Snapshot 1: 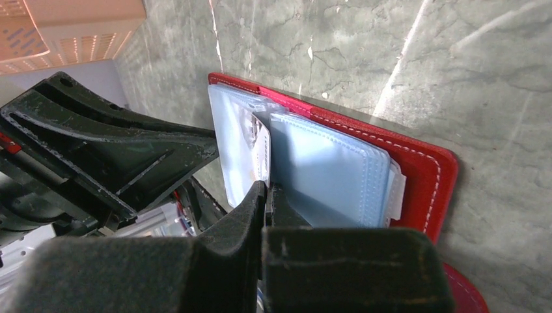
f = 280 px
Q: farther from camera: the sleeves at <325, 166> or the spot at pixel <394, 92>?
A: sleeves at <325, 166>
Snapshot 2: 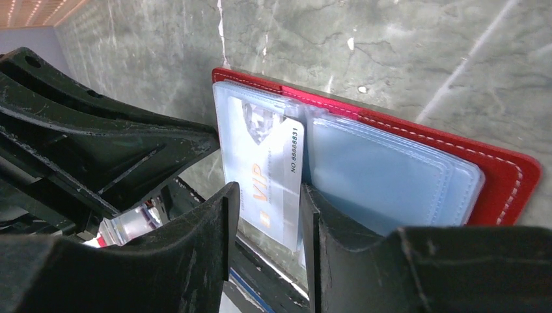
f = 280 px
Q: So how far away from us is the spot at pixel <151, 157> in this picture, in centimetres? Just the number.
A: 18.2
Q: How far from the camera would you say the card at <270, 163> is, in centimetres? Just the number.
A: 15.3
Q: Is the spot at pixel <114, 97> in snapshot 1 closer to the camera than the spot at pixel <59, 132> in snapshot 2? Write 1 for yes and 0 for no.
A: 0
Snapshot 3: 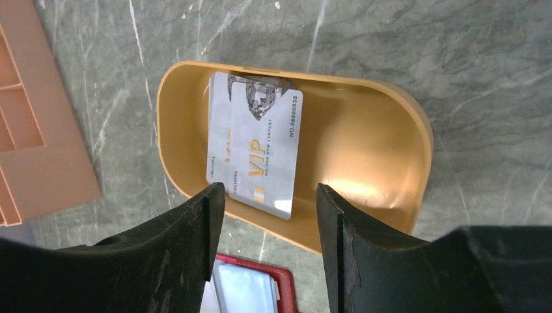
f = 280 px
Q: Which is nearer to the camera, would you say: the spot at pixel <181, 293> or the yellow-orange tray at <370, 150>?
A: spot at pixel <181, 293>
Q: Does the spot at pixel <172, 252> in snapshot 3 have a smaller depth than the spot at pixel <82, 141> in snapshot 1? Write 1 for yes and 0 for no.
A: 1
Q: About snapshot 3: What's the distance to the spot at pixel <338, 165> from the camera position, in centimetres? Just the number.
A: 18.9
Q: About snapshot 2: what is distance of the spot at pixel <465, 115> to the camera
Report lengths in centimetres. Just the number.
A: 8.8
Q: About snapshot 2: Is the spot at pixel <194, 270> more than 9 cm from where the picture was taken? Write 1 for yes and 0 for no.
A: 0
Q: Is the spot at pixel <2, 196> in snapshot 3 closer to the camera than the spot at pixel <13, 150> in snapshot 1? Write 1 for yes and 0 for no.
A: 0
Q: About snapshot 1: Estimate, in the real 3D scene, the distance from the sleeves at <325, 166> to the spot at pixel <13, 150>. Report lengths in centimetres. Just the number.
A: 17.7
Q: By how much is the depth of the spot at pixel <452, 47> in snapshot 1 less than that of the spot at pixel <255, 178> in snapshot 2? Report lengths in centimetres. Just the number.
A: 9.7
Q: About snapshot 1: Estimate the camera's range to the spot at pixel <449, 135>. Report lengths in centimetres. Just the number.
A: 7.9
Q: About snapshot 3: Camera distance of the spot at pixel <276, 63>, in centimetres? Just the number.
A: 20.2
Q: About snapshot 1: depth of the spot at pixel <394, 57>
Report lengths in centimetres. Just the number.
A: 8.4
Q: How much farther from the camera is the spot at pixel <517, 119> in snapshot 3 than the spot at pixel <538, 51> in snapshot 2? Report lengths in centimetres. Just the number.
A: 6.8
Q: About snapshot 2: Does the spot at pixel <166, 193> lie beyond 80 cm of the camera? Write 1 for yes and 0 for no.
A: 0
